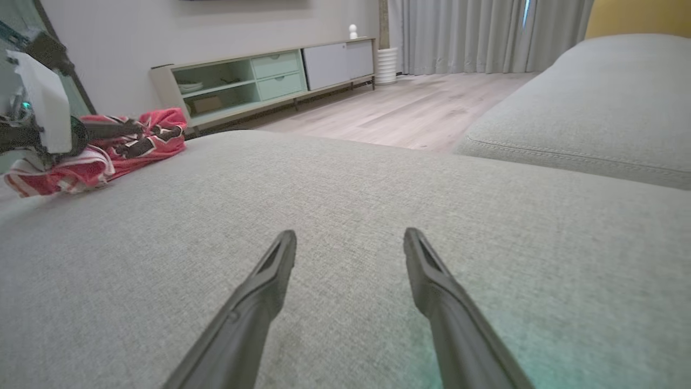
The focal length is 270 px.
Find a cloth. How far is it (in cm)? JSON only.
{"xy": [111, 157], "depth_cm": 31.0}
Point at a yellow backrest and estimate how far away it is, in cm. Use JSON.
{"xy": [620, 17], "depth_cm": 158.7}
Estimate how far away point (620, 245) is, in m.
0.118
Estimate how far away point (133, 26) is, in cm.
160.6
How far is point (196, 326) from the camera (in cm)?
11.1
